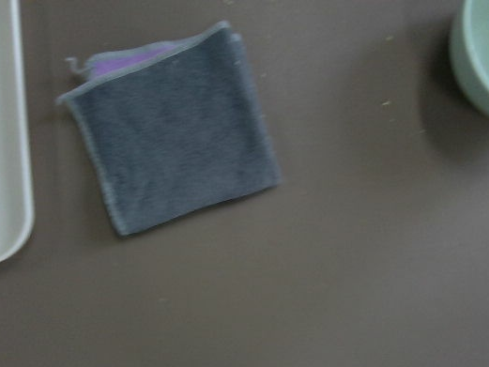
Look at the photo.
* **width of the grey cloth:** 126 millimetres
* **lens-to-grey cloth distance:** 314 millimetres
